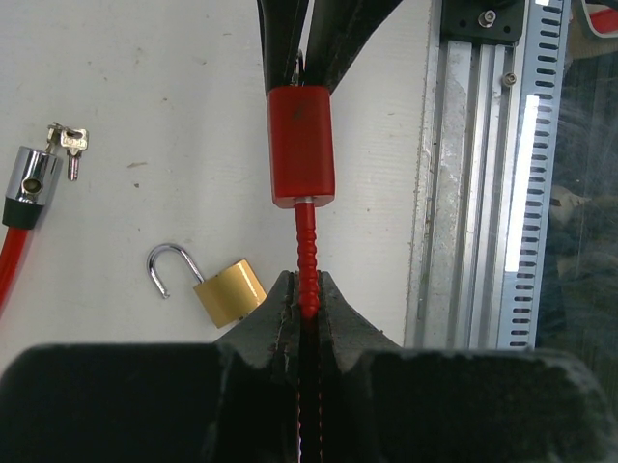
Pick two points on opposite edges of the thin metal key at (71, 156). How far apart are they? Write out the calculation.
Real span ~ 3.9 cm
Endpoints: (69, 179), (75, 129)
Span in pixels = sqrt((75 - 69)**2 + (179 - 129)**2) = 50 px
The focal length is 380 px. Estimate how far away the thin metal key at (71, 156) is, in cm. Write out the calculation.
Depth = focal length * real span / span in pixels = 380 * 3.9 / 50 = 29.6 cm
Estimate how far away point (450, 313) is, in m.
0.341
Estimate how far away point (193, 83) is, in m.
0.303
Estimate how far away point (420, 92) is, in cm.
32.3
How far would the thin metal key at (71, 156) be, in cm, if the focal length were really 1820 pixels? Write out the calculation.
Depth = focal length * real span / span in pixels = 1820 * 3.9 / 50 = 142.0 cm
